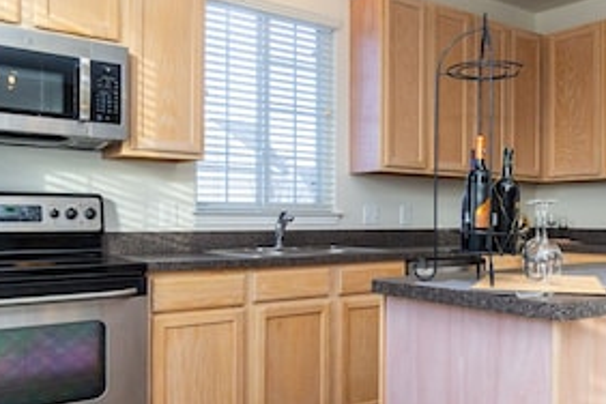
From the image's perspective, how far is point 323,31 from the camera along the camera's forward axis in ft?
13.6

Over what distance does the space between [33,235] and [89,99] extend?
0.63 metres

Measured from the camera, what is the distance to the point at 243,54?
3.84 metres

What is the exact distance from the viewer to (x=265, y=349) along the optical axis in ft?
10.2

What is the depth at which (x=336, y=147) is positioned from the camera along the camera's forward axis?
4153mm

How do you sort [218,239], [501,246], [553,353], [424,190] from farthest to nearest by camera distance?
[424,190]
[218,239]
[501,246]
[553,353]

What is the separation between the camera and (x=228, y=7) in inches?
150

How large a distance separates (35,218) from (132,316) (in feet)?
2.26

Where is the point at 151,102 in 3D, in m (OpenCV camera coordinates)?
(-0.67, -0.44, 3.18)

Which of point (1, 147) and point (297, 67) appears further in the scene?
point (297, 67)

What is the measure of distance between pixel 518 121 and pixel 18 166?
3.14 metres

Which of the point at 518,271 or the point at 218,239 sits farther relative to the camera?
the point at 218,239

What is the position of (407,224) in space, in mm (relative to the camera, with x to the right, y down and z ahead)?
(688, 151, 4461)

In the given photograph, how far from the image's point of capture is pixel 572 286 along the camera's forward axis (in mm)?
1640

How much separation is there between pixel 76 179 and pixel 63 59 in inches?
23.3

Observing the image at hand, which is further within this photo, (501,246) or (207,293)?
(207,293)

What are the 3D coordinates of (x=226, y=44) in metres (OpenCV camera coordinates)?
(-0.40, -0.84, 3.79)

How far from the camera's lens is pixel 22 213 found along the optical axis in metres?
3.03

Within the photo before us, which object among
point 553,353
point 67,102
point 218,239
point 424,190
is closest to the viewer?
point 553,353

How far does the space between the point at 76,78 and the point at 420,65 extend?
2015mm

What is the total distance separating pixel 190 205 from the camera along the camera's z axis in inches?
142

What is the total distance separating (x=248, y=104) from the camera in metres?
3.86

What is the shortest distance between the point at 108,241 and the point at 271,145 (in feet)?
3.55
